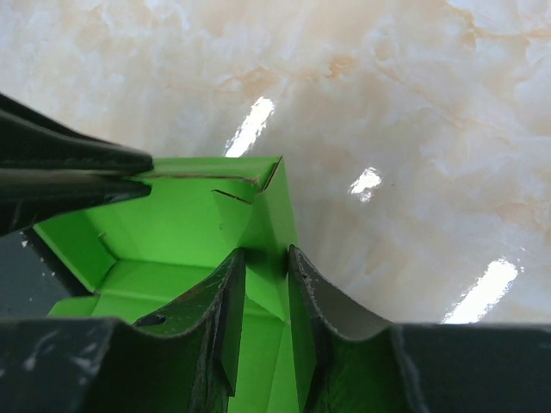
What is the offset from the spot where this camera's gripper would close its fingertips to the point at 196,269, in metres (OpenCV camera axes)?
(-0.039, 0.013, 0.035)

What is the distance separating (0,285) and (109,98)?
0.183 metres

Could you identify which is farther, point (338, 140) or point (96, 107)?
point (96, 107)

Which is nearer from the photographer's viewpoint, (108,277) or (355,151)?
(355,151)

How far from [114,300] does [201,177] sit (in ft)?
0.346

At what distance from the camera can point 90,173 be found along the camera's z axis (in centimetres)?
11.9

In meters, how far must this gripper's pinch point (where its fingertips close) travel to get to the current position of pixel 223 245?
0.024

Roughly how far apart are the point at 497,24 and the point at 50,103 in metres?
0.293

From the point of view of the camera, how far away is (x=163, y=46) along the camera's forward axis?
21.7 cm

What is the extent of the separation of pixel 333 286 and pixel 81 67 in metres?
0.251

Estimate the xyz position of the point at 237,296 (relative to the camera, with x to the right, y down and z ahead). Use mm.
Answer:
(-13, 29, 111)

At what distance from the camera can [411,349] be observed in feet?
0.106

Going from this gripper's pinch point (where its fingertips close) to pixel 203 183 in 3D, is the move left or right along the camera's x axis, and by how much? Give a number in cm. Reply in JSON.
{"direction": "left", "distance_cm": 2.5}

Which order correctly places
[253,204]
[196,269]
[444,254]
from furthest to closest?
1. [196,269]
2. [444,254]
3. [253,204]

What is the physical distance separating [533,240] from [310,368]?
0.128 m

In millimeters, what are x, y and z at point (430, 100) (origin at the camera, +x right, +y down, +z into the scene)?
(74, -52, 160)

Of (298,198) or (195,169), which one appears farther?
(298,198)

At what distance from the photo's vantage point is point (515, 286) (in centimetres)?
14.8

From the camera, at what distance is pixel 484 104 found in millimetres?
152

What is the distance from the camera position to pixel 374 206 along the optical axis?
0.557 ft

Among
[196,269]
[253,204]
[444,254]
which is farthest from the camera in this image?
[196,269]

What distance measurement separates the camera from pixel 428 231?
0.161 meters

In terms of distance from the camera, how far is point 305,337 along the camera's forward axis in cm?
8.5

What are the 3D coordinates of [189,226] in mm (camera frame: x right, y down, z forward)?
(-40, 8, 159)

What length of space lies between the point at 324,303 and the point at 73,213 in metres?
0.144

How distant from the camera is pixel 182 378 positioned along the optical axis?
53 mm

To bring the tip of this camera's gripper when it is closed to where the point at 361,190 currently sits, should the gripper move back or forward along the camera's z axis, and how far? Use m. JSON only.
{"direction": "forward", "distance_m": 0.023}
